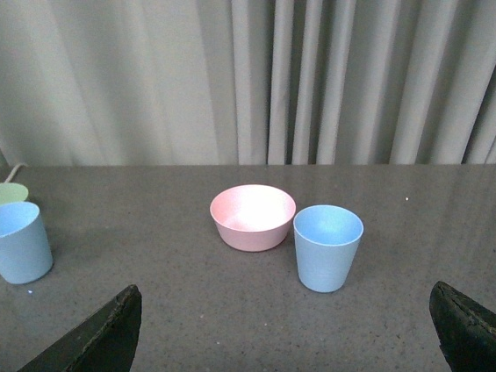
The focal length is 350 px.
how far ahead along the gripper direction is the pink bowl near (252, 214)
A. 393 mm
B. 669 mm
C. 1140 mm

A

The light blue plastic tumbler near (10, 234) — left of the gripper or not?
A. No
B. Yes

B

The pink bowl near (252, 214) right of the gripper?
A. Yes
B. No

B

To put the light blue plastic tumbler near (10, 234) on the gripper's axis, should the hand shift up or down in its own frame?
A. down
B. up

A

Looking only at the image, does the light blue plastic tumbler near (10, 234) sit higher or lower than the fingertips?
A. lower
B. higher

B

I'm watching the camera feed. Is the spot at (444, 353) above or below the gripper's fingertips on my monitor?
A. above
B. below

B

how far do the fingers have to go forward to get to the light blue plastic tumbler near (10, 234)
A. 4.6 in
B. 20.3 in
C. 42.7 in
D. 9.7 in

D

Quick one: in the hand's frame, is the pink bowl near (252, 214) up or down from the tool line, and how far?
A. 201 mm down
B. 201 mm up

A

